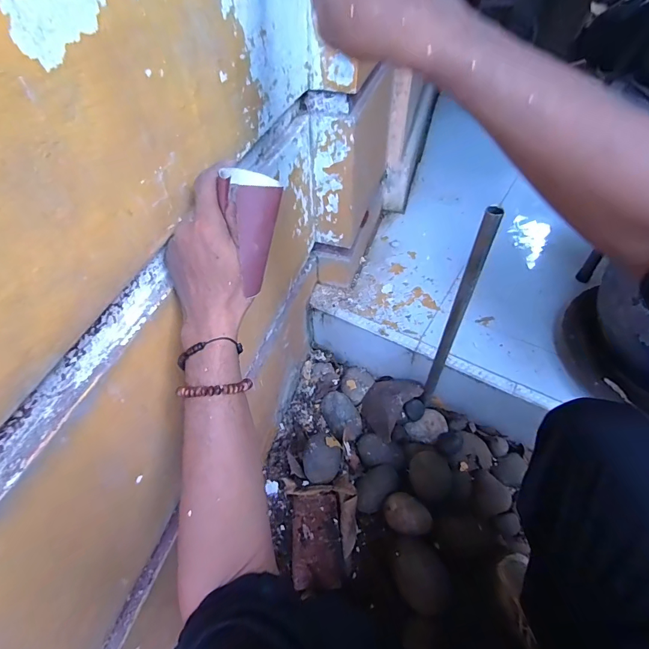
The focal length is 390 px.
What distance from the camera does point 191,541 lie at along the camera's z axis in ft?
1.066

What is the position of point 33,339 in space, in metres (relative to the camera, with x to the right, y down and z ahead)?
(-0.192, 0.010, 0.255)

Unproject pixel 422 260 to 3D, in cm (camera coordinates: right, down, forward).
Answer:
(24.2, -15.9, 95.7)

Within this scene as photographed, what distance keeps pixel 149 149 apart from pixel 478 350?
2.252 ft

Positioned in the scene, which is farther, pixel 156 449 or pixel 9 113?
pixel 156 449

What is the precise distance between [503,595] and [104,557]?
24.42 inches

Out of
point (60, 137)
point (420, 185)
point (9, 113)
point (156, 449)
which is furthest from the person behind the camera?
point (420, 185)

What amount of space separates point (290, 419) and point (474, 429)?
0.409m

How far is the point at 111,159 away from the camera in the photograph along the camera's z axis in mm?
284

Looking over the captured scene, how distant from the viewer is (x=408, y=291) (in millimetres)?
897

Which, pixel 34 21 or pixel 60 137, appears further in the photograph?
pixel 60 137

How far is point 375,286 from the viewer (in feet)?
2.994

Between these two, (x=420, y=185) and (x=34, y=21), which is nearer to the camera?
(x=34, y=21)

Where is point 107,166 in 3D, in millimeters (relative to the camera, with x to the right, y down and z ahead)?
(-158, -116, 282)

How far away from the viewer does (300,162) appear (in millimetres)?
646

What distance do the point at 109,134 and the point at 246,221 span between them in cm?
11.6

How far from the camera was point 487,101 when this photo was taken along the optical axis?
0.270 meters

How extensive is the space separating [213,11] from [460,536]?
2.844 feet

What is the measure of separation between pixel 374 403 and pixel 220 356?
57.6cm

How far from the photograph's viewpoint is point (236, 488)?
34.1 centimetres

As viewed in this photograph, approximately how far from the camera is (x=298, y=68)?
553mm

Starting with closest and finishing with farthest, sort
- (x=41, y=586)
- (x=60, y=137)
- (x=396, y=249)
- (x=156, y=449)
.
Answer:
1. (x=60, y=137)
2. (x=41, y=586)
3. (x=156, y=449)
4. (x=396, y=249)

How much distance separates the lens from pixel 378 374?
3.050 feet
